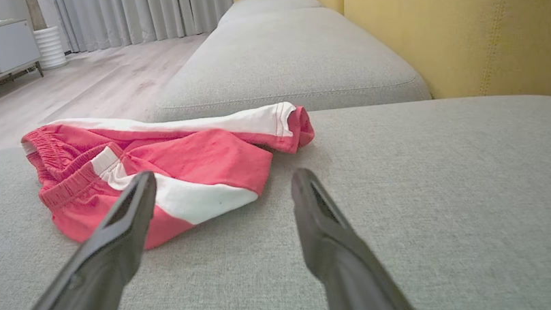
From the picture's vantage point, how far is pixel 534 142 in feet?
1.149

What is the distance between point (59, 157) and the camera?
304mm

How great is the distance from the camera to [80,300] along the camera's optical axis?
6.6 centimetres

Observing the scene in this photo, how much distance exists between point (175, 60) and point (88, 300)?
8.875ft

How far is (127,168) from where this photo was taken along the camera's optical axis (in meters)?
0.265

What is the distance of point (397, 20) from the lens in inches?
35.24

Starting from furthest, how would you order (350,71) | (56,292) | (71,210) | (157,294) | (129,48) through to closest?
(129,48) > (350,71) > (71,210) > (157,294) > (56,292)

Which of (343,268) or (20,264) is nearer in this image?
(343,268)

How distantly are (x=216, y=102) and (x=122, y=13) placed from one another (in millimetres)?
3457

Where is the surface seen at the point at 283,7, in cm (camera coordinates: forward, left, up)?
(173.1, -3.8, 75.1)

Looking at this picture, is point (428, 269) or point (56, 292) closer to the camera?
point (56, 292)

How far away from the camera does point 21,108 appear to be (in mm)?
1907

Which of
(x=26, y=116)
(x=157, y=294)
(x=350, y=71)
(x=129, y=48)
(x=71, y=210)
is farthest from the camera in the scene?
(x=129, y=48)

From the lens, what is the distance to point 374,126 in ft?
1.324

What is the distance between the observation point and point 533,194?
11.02 inches

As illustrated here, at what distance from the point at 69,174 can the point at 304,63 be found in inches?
21.47

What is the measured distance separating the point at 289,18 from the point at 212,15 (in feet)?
8.378

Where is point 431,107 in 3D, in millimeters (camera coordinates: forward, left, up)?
(449, -189, 58)

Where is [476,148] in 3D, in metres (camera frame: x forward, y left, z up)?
(0.343, -0.184, 0.006)

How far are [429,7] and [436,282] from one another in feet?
2.151

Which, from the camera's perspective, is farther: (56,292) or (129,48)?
(129,48)

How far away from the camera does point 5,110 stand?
1915 mm

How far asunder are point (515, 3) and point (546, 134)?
0.275 meters
